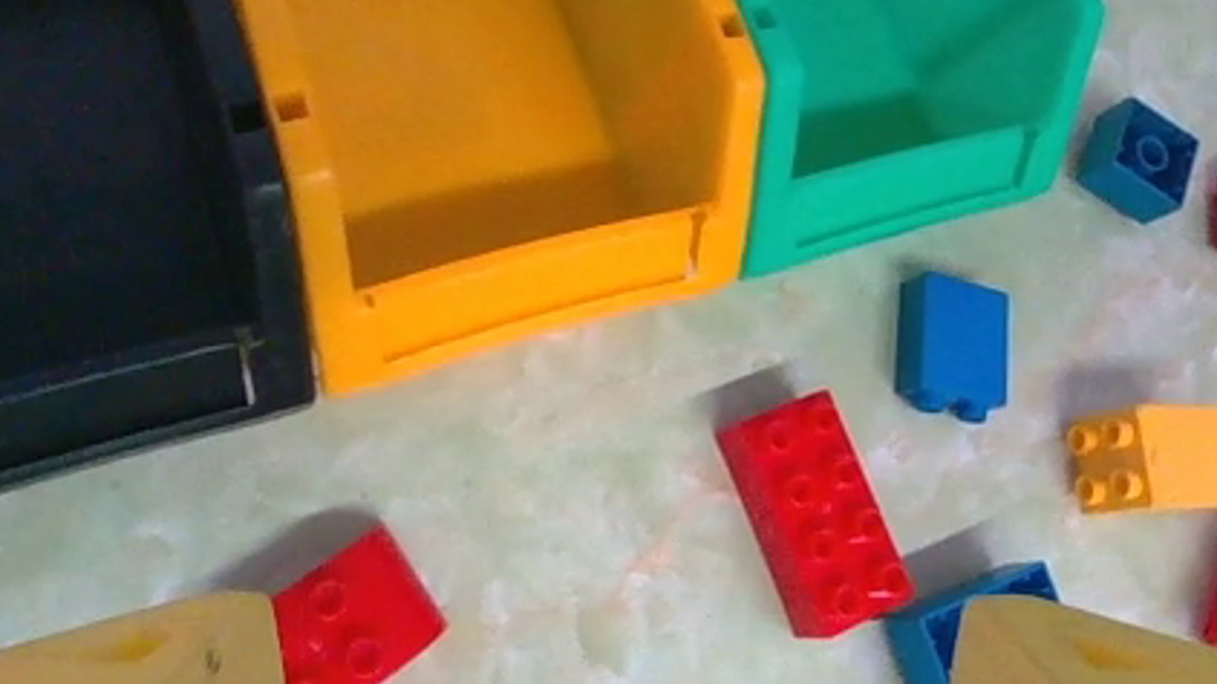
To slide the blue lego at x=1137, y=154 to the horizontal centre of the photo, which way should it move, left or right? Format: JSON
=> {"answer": "left"}
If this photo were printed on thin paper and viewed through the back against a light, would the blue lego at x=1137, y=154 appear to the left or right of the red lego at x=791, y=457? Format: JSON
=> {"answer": "left"}
